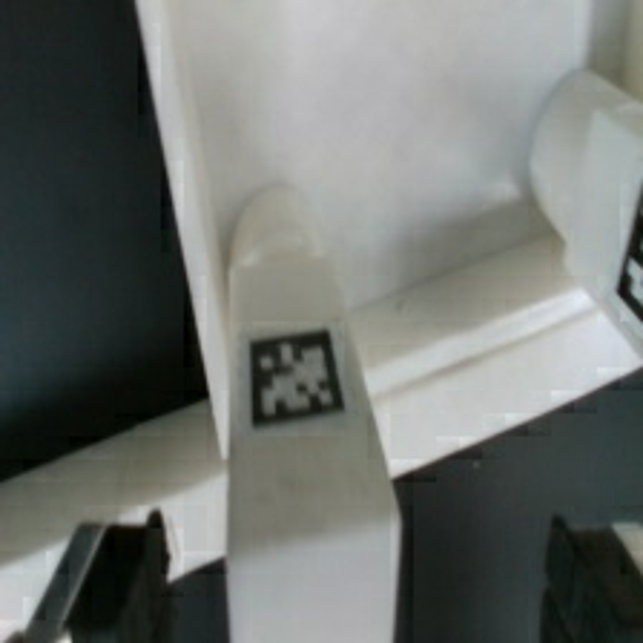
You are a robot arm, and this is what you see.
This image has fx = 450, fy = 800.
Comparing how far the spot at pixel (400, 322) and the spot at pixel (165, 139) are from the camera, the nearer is the spot at pixel (165, 139).
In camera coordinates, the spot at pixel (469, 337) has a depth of 15.8 centimeters.
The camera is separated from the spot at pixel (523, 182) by 17.4 centimeters.
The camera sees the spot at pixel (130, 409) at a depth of 17.2 centimeters.
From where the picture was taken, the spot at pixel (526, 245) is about 17.9 centimeters away.
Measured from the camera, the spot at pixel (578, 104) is 15.5 centimeters away.
